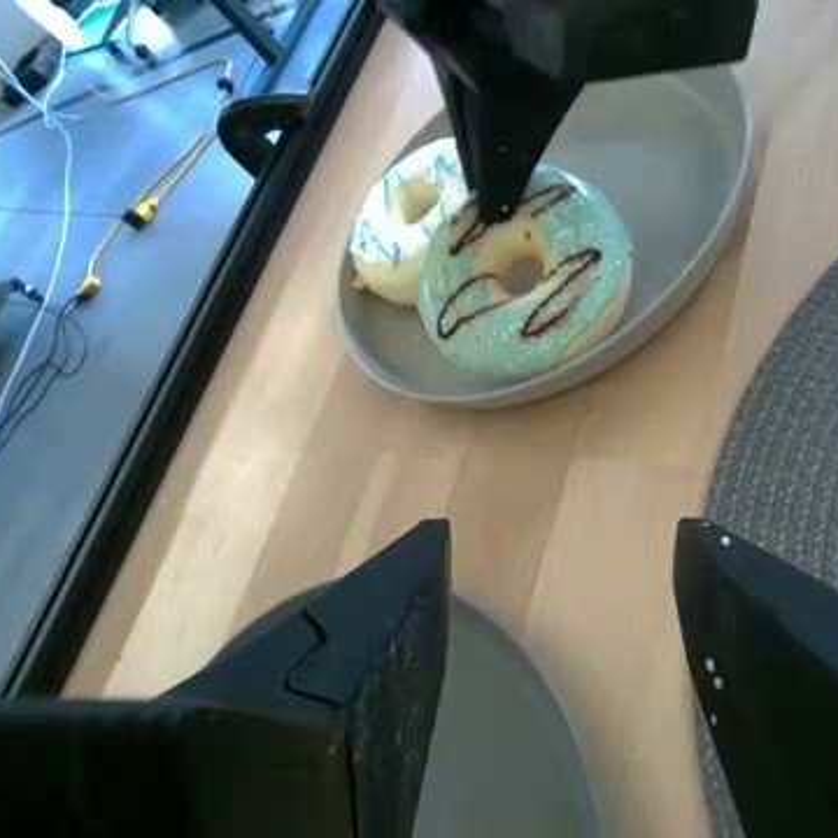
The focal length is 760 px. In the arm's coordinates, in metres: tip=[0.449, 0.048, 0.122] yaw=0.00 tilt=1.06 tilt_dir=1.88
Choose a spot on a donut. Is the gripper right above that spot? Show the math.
Donut: at (527, 278)
Where the gripper would land: (767, 738)
Error right in the picture ≈ -0.047 m
Error up in the picture ≈ 0.164 m
Picture right, in the arm's axes = (cos(yaw), sin(yaw)) = (cos(0.00), sin(0.00)) = (1.000, 0.000)
Picture up, in the arm's axes = (-sin(yaw), cos(yaw)) = (0.000, 1.000)
Move = error right · picture right + error up · picture up = -0.047 · (1.000, 0.000) + 0.164 · (0.000, 1.000) = (-0.047, 0.164) m
Goal = tip + move = (0.449, 0.048) + (-0.047, 0.164) = (0.402, 0.212) m
Distance to move = √((-0.047)² + 0.164²) = 0.171 m
Lined up (within 0.02 m)? 0.171 ≥ 0.02, so no
